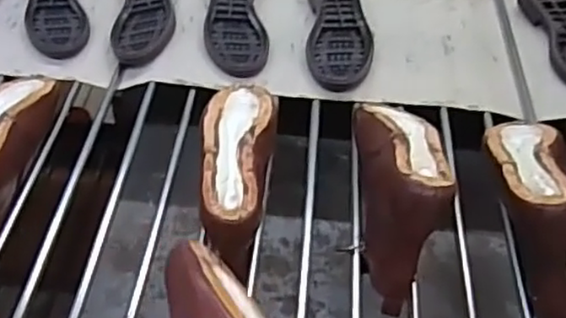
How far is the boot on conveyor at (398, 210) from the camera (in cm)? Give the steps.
Opposite edges: (376, 103), (396, 316)
Physical size ≈ 23.2 cm
Size in the image = √((396 - 376)² + (316 - 103)²) = 214 px
Focal length ≈ 660 px
Depth = focal length · physical size / size in the image = 660 · 23.2 / 214 = 71.6 cm
